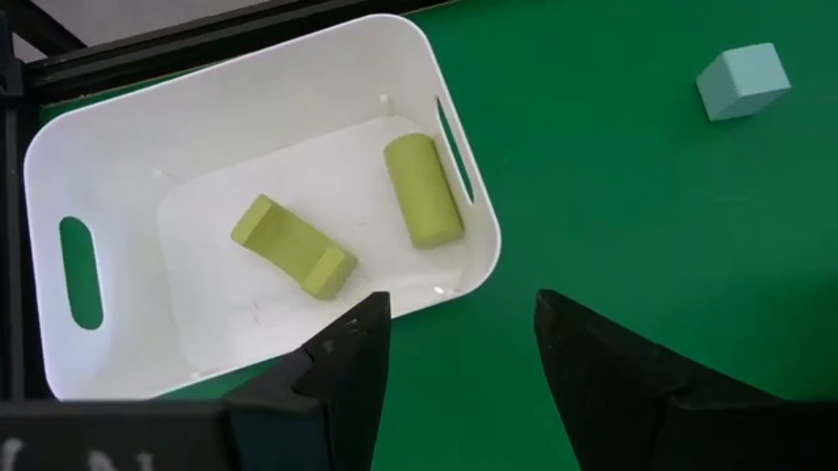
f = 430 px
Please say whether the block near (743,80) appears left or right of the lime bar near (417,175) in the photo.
right
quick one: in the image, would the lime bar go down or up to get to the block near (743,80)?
up
